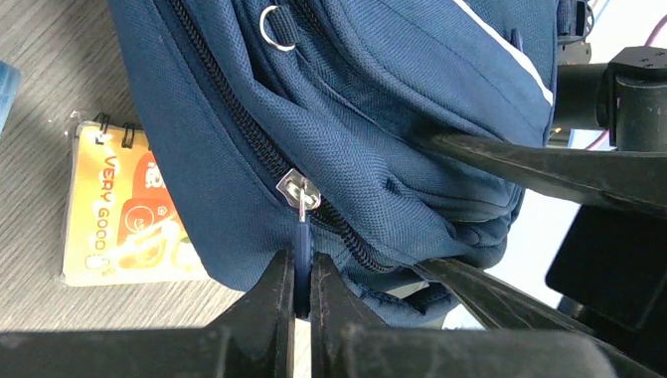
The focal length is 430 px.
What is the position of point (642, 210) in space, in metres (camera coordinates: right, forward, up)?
(0.091, 0.131, -0.006)

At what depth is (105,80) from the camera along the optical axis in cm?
20.3

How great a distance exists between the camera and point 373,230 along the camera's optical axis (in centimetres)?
13.0

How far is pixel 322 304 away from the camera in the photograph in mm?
91

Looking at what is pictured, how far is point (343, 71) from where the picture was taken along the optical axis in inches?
5.25

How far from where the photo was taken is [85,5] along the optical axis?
0.193 m

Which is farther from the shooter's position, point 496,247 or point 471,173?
point 496,247

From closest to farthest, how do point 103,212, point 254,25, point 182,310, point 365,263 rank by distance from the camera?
point 254,25 → point 365,263 → point 103,212 → point 182,310

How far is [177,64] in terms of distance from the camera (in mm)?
122

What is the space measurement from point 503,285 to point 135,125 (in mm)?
183

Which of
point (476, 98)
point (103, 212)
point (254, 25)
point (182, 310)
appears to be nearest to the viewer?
point (254, 25)

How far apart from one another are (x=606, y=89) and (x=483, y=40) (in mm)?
281

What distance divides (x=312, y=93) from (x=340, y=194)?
3.1 centimetres

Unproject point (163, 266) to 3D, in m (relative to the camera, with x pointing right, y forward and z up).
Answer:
(-0.093, 0.229, -0.042)

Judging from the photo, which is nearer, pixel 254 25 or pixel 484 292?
pixel 254 25

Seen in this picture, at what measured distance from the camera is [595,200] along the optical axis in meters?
0.141

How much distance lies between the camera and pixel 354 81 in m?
0.136

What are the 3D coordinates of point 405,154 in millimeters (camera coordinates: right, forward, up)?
(25, 151, 12)

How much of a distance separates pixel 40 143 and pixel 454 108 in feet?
0.597

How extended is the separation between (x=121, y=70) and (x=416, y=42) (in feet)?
0.478

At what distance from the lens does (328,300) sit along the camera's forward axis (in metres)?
0.094

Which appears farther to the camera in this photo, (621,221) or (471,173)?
(471,173)

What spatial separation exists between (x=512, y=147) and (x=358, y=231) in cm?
6.5
